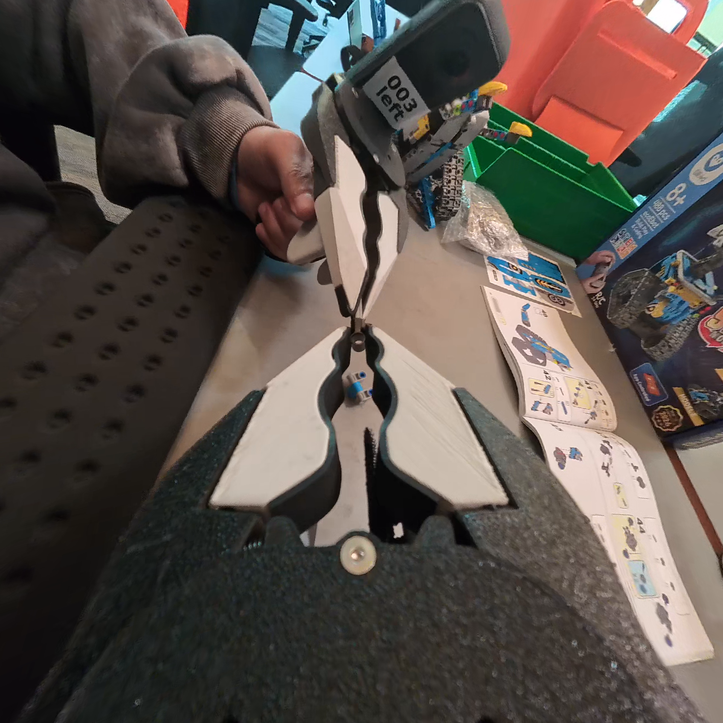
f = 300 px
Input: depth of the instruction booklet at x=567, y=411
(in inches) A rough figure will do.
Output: about 12 inches
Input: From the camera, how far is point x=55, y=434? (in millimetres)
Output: about 150 millimetres
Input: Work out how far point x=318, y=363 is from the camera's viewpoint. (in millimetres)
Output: about 107 millimetres
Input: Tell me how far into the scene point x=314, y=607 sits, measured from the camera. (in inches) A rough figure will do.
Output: about 2 inches
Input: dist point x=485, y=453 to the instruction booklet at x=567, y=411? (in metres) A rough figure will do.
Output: about 0.31 metres
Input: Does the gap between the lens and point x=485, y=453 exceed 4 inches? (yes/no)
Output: no
